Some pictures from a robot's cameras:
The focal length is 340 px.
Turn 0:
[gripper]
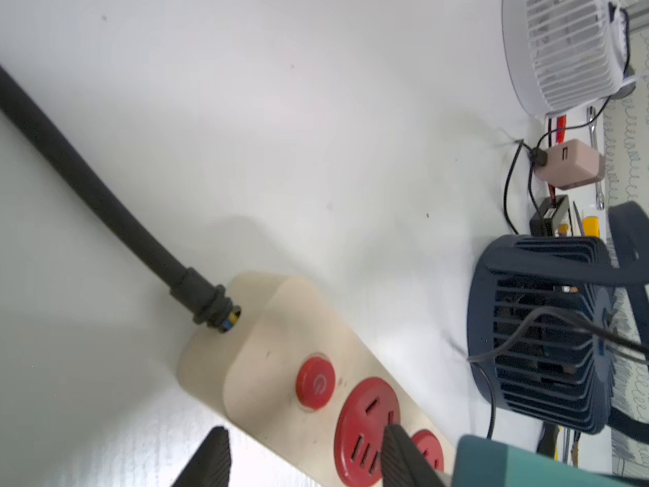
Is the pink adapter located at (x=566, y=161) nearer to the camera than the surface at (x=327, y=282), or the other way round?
The surface at (x=327, y=282).
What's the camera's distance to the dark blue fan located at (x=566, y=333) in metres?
0.220 metres.
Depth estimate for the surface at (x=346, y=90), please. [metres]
0.170 metres.
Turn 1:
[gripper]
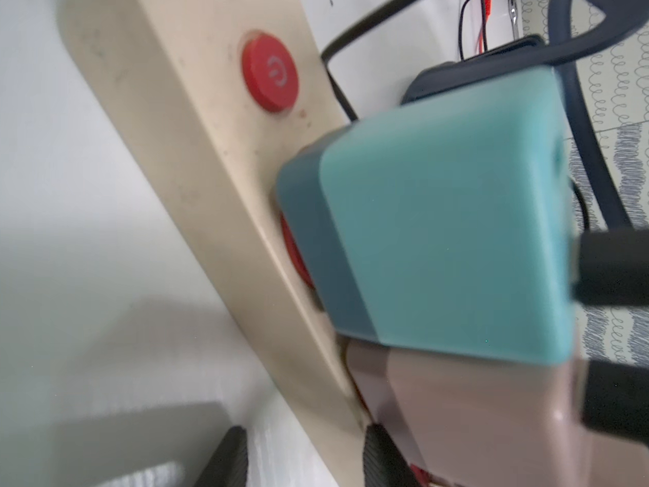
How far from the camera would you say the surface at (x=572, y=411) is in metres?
0.064 metres.
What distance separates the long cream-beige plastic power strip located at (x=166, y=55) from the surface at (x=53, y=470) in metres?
0.075 metres.
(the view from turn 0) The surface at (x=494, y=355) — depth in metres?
0.238 metres.
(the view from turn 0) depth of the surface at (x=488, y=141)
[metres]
0.288 metres.
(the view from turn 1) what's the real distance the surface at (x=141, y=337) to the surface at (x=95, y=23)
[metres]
0.060 metres.
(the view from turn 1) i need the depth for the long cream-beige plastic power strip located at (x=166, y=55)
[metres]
0.058 metres.
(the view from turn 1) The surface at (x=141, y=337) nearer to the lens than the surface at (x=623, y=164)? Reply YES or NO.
YES.
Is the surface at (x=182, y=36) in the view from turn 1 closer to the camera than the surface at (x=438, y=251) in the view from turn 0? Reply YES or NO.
YES.
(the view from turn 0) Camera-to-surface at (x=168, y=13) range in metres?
0.111 metres.
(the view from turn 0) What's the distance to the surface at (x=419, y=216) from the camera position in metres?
0.212 metres.
